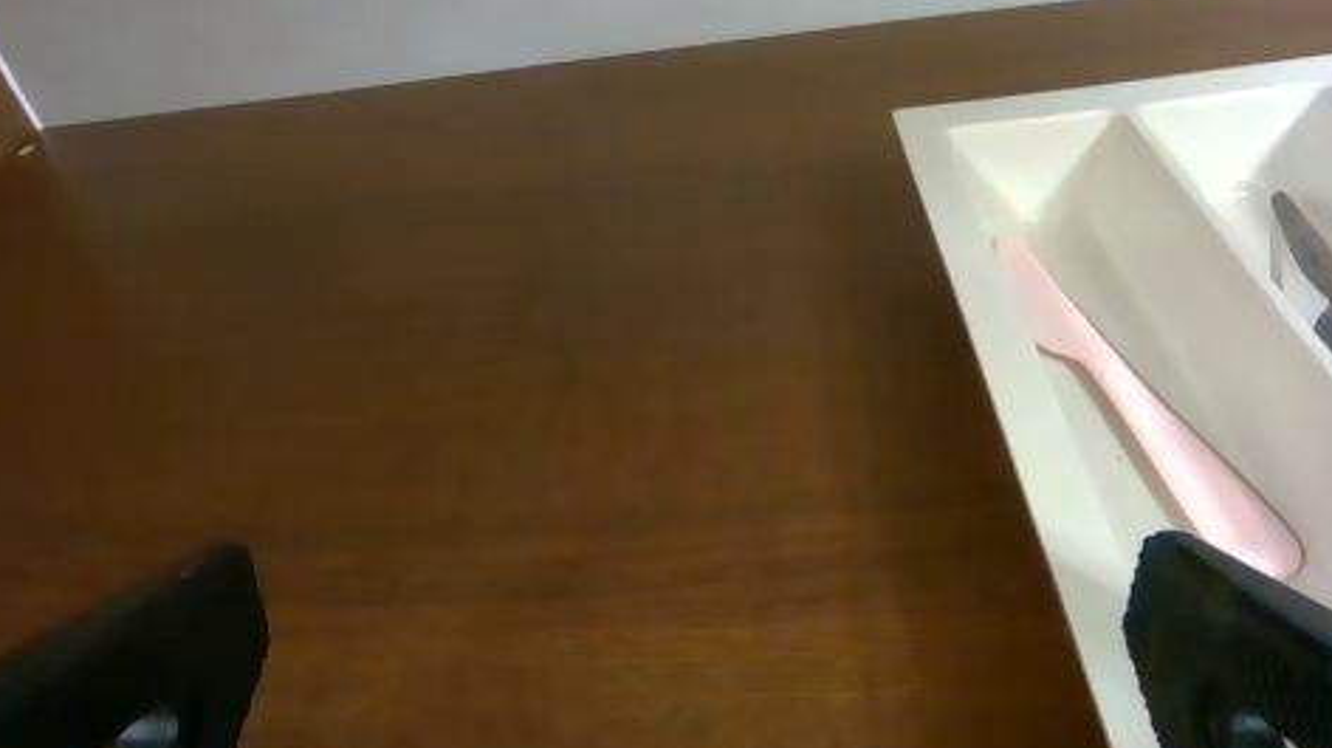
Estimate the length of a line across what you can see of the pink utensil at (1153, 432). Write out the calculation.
True size ≈ 13.6 cm
Edge pixels: (1023, 292), (1287, 577)
Apparent size = sqrt((1287 - 1023)^2 + (577 - 292)^2) = 388 px
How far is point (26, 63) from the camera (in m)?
0.635
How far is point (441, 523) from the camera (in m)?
0.315
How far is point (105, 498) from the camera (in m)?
0.349
